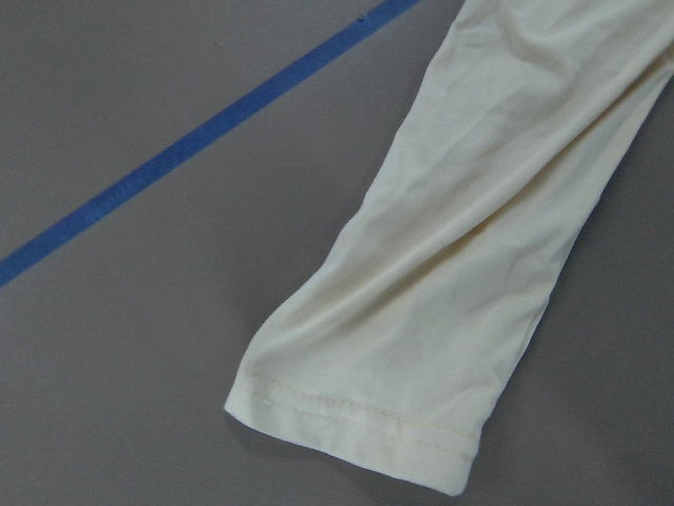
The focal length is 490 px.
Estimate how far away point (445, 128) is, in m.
0.209
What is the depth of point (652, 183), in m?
0.212
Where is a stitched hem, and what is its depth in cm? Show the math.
Pixel: (424, 455)
Edge pixels: (230, 392), (468, 468)
Size in pixels = sqrt((468 - 230)^2 + (468 - 392)^2) = 250 px
Actual size ≈ 9.2 cm
Distance = focal length * actual size / size in pixels = 490 * 9.2 / 250 = 18.0 cm
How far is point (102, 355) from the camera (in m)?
0.197
